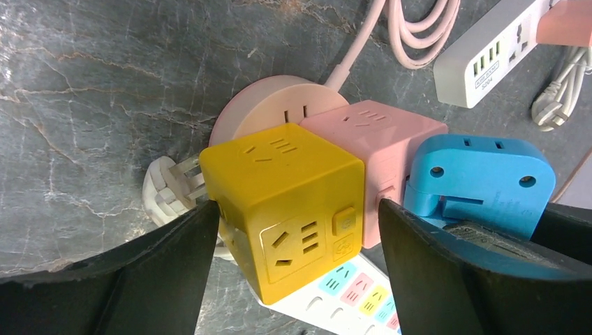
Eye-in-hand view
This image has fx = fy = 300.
The width across the blue plug @ <482, 181> works out to 4.0cm.
In camera coordinates, the blue plug @ <482, 181> has a depth of 13.2cm.
